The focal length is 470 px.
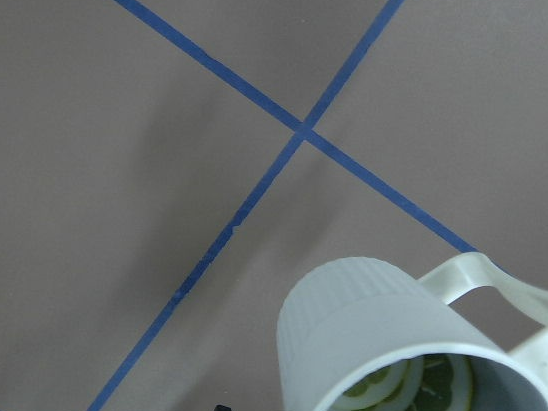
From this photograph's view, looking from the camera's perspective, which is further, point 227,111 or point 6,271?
point 6,271

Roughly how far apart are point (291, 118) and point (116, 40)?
0.489 ft

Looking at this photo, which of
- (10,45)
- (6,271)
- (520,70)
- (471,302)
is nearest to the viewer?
(10,45)

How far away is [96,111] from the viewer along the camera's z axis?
1.210 ft

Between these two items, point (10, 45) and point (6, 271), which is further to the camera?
point (6, 271)

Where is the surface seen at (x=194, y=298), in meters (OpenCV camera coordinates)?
(-0.072, 0.084, 0.421)

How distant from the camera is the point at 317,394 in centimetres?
13.7

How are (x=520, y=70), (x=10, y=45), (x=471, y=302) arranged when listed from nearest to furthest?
(x=10, y=45), (x=520, y=70), (x=471, y=302)

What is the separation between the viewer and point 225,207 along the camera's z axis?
39.8cm

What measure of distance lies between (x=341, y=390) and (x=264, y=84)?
27.9 cm

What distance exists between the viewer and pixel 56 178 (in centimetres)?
38.3

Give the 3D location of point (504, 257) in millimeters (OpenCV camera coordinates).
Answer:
(207, 47, 424)

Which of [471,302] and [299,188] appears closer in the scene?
[299,188]

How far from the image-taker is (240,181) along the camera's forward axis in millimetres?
392

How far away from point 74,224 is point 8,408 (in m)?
0.204

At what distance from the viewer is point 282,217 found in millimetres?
403

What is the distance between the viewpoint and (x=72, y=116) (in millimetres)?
369

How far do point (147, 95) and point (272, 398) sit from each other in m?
0.305

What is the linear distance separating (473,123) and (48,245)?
1.229 feet

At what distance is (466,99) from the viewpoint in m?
0.381

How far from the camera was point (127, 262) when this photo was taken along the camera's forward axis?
40.8 centimetres

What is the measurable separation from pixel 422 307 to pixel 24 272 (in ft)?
1.197

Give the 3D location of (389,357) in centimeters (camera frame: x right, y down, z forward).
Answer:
(3.4, 4.4, 13.8)
